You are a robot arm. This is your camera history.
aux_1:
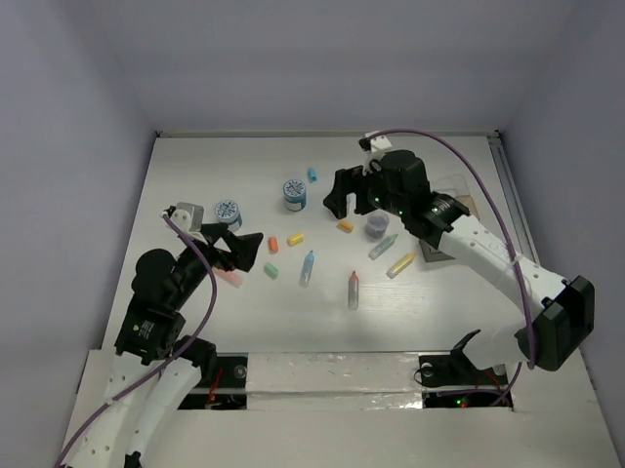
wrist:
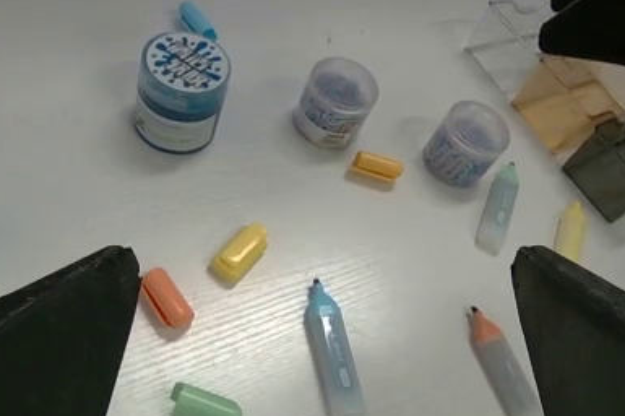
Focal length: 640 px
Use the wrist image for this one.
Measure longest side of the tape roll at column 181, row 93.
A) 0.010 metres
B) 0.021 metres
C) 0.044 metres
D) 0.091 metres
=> D) 0.091 metres
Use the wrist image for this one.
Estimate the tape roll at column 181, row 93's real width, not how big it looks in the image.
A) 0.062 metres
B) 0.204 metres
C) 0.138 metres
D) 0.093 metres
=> A) 0.062 metres
